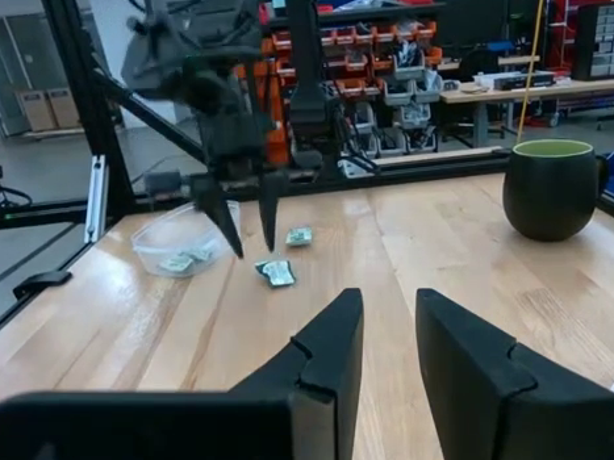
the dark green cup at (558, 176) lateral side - Right.
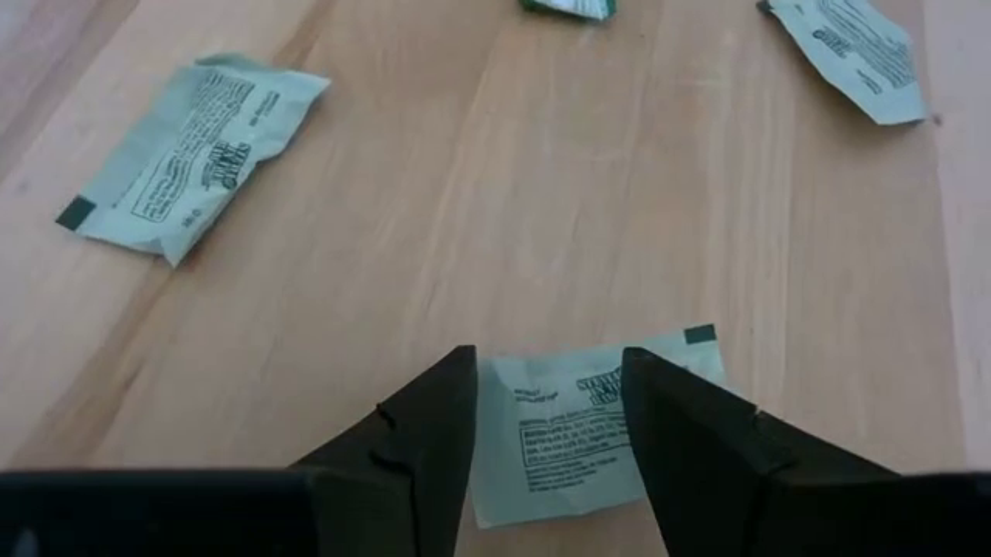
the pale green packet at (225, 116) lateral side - Left.
